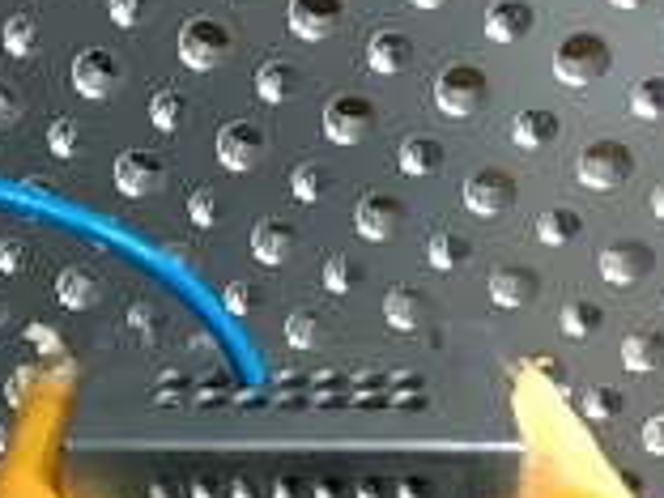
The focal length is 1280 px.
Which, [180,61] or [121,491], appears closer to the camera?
[121,491]

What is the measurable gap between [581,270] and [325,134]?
53mm

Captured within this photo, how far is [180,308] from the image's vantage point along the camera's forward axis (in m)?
0.245

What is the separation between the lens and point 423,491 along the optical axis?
11.5 cm

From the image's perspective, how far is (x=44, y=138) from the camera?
228 millimetres

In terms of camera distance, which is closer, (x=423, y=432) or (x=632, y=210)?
(x=423, y=432)

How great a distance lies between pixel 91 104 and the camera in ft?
0.737

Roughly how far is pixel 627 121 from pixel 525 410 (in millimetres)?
107

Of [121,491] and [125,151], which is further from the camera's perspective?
[125,151]

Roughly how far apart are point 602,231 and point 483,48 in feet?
0.135

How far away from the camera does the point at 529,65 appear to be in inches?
8.53

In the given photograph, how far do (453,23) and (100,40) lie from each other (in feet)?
0.197

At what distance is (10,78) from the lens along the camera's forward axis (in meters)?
0.223

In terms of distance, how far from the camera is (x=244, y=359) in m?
0.121

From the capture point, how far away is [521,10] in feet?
0.707

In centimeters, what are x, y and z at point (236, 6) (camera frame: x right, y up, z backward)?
(-1.6, 4.1, -21.4)

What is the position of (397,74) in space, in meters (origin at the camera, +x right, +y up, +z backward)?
(0.011, 0.030, -0.219)
